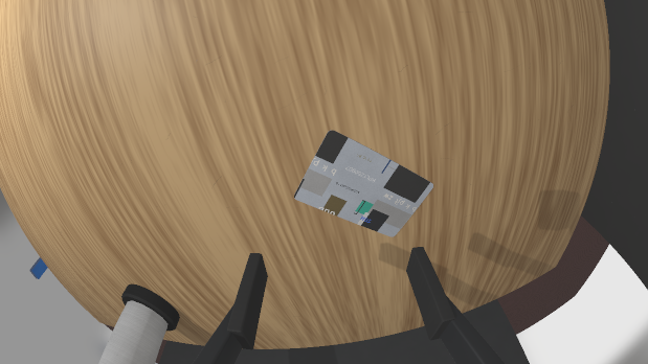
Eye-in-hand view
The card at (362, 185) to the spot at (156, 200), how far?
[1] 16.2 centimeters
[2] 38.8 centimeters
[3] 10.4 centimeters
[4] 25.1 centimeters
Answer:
1
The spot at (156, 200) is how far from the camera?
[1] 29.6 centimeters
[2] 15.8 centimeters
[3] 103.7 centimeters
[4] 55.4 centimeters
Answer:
2
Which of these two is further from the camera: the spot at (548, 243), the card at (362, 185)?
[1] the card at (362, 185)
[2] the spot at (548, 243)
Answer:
2
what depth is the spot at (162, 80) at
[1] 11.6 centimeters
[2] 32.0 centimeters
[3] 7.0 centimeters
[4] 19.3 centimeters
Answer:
1
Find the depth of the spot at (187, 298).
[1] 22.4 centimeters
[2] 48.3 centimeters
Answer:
1
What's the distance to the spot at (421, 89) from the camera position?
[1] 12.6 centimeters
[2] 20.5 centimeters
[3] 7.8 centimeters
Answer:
1
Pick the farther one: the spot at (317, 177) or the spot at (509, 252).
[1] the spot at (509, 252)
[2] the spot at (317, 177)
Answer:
1
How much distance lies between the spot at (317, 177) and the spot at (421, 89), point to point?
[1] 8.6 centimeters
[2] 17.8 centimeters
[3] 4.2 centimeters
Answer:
1
